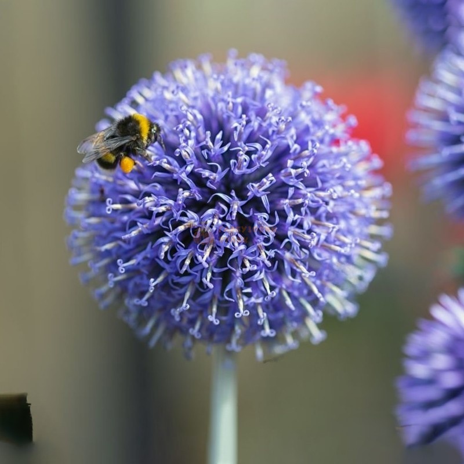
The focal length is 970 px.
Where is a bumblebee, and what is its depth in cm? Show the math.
Position in the image: (121, 143)
Endpoints: (83, 159), (160, 129)
Size in the image = sqrt((160 - 83)**2 + (159 - 129)**2) = 83 px
True size ~ 1.3 cm
Distance from the camera = focal length * true size / size in the image = 970 * 1.3 / 83 = 15.2 cm
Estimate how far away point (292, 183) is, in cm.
14.6
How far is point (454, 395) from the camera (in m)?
0.138
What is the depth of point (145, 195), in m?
0.149
